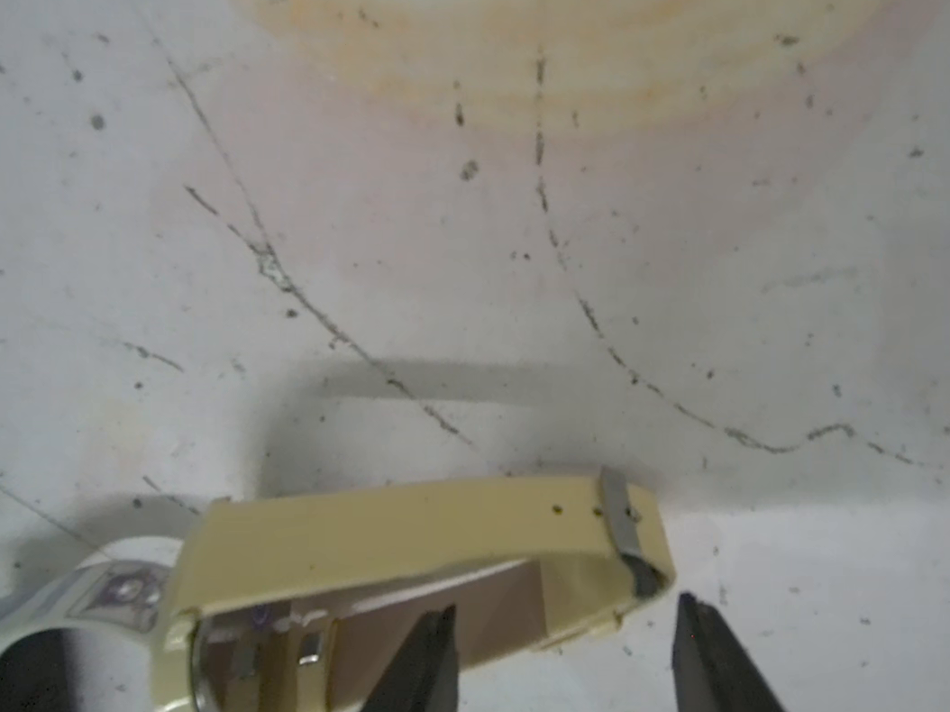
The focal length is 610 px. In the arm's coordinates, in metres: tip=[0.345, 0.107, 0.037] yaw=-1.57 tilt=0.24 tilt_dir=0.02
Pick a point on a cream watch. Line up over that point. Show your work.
Cream watch: at (416, 546)
Going straight down, the gripper lands at: (563, 603)
Offset right in the image: about -0.023 m
Offset up in the image: about 0.015 m
Image right, in the arm's axes = (cos(yaw), sin(yaw)) = (cos(-1.57), sin(-1.57)) = (0.001, -1.000)
Image up, in the arm's axes = (-sin(yaw), cos(yaw)) = (1.000, 0.001)
Move = offset right * image right + offset up * image up = -0.023 * (0.001, -1.000) + 0.015 * (1.000, 0.001) = (0.015, 0.023) m
Target = tip + move = (0.345, 0.107) + (0.015, 0.023) = (0.360, 0.130) m
Length of the move = sqrt(0.015^2 + 0.023^2) = 0.027 m
Lined up already (within 0.02 m)? 0.027 >= 0.02, so no
